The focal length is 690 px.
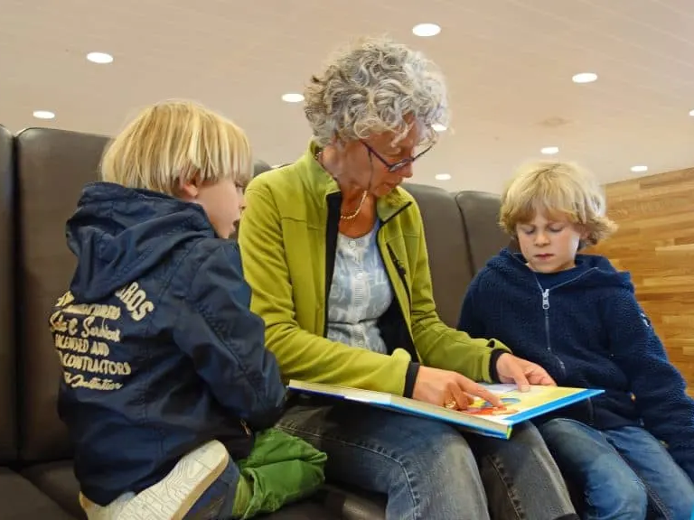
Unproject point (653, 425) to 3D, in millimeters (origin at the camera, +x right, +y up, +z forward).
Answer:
(599, -325, 1385)

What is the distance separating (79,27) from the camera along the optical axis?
3.65 meters

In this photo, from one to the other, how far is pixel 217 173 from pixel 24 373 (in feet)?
1.88

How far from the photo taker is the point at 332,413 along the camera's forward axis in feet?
3.88

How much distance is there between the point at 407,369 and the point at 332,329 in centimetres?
25

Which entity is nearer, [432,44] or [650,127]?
[432,44]

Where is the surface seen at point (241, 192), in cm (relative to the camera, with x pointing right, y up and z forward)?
(-18, 11, 114)

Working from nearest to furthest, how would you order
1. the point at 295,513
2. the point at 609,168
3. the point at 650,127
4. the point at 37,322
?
the point at 295,513 < the point at 37,322 < the point at 650,127 < the point at 609,168

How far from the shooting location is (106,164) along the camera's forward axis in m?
1.05

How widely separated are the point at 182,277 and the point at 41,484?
1.78 feet

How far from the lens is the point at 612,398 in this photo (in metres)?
1.41

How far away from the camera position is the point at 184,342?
88 centimetres

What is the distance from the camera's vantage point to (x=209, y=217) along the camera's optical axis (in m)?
1.07

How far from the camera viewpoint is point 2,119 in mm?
5229

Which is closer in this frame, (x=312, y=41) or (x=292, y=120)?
(x=312, y=41)

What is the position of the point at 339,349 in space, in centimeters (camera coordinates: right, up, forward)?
(-1, -15, 113)

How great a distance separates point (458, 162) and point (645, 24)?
3.08 meters

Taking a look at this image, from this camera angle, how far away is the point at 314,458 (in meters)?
1.07

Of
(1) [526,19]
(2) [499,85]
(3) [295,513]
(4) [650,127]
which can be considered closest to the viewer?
(3) [295,513]

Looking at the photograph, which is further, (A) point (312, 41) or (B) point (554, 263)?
(A) point (312, 41)

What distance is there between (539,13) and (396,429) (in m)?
3.18

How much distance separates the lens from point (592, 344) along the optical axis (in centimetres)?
147

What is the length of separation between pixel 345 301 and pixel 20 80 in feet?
13.0
